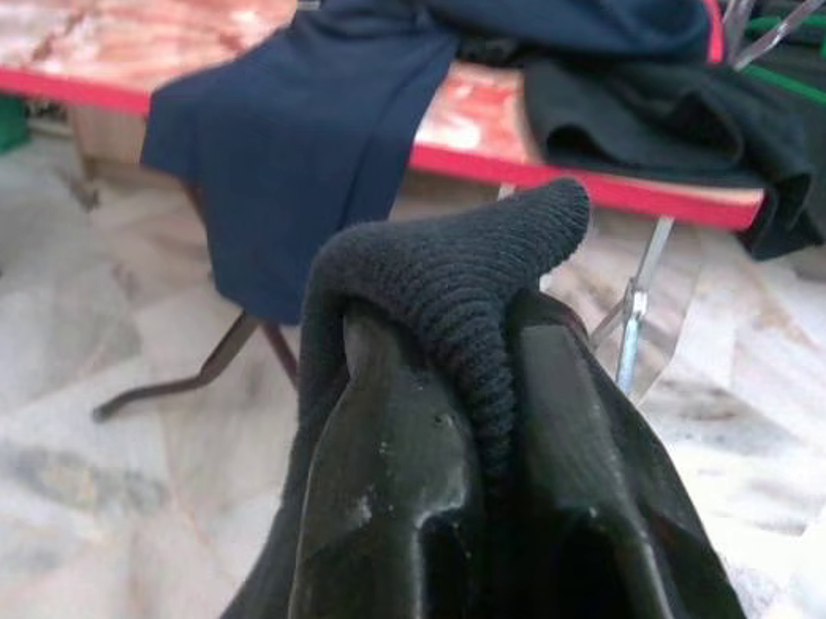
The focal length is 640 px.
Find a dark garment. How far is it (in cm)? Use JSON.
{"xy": [684, 121], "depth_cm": 44.6}
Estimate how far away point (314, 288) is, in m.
0.096
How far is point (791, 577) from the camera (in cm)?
93.2
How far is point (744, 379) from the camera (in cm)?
126.5
